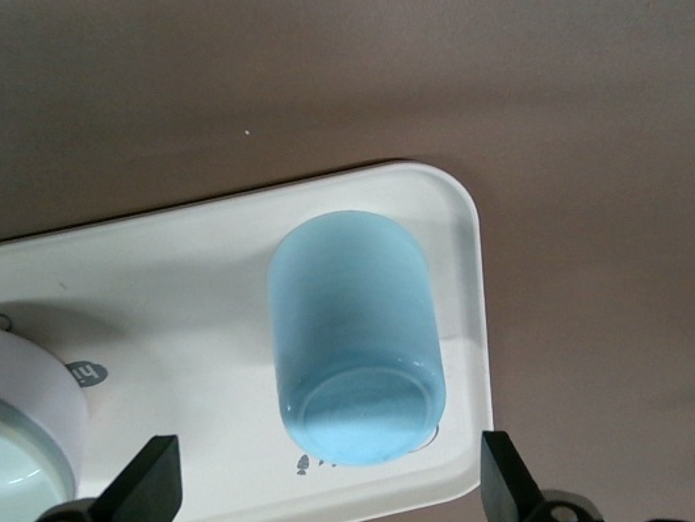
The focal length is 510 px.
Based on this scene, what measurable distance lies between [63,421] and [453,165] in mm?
202

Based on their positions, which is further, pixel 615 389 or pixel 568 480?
pixel 568 480

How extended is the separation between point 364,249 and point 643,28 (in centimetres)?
14.5

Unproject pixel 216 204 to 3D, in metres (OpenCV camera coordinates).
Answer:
(-0.056, -0.024, 0.219)

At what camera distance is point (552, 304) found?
26.4 centimetres

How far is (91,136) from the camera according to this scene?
203mm

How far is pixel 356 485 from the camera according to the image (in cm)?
31.6

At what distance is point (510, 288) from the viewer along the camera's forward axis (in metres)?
0.256

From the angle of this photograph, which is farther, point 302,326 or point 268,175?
point 268,175

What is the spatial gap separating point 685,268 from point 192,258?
24.9 centimetres

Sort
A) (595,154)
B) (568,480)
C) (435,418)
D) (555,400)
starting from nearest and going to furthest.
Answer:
(435,418)
(595,154)
(555,400)
(568,480)

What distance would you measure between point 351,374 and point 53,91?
0.505ft

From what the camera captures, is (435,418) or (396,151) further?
(396,151)

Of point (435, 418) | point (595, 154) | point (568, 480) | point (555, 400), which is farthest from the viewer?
point (568, 480)

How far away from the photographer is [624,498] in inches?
13.84

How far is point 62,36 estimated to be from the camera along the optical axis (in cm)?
18.5

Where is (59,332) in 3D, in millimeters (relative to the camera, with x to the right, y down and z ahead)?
(-134, 33, 242)

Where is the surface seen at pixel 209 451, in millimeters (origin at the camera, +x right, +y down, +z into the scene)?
(-77, 107, 289)

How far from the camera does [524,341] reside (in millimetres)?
274

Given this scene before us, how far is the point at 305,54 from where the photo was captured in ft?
0.638

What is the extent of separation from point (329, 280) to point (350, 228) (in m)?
0.034

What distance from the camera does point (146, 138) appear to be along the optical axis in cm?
20.5

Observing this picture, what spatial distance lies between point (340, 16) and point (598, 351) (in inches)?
8.81
